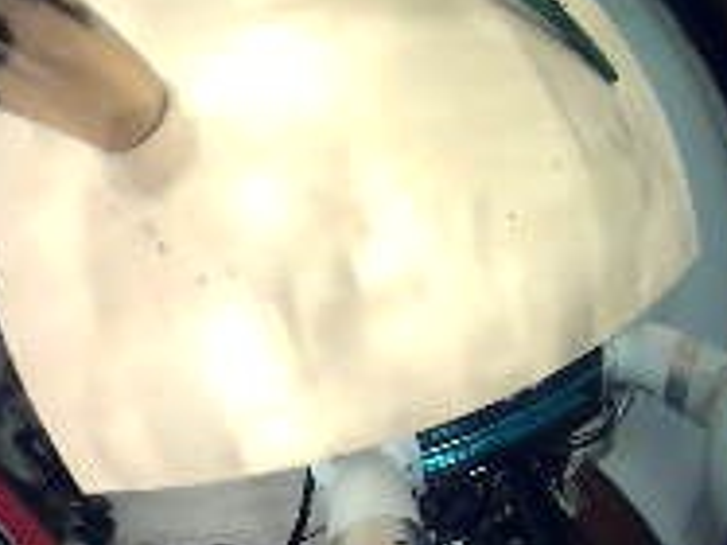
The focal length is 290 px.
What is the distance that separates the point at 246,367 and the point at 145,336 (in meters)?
0.12

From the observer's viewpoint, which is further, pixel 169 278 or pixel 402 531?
pixel 169 278

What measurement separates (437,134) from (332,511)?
39.4 cm

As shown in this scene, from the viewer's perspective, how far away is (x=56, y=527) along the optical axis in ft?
1.36

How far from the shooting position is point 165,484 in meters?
0.24

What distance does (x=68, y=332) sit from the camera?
0.697 ft

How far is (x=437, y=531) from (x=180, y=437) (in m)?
0.45

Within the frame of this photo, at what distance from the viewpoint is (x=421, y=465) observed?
34.5 cm

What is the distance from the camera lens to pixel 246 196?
0.840 ft

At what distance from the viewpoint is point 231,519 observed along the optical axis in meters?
0.90

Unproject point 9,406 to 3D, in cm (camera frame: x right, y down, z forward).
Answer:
(-170.2, 63.7, 59.7)

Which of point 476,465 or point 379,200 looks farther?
point 476,465

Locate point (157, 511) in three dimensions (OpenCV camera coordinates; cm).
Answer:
(-86.0, 113.3, 82.0)

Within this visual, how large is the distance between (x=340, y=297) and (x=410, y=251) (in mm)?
79

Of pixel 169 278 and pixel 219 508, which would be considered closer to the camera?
pixel 169 278

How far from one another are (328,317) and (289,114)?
19.7cm

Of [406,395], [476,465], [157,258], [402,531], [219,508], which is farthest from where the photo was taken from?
[219,508]

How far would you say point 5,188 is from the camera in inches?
7.19

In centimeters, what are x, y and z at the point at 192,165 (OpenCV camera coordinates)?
(-15.4, -11.1, 24.4)

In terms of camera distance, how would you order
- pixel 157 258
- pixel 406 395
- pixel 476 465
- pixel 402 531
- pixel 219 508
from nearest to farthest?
pixel 402 531
pixel 157 258
pixel 406 395
pixel 476 465
pixel 219 508

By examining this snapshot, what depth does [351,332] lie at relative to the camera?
281 millimetres

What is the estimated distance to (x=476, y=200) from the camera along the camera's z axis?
30.1 cm

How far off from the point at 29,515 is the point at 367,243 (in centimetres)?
152.4
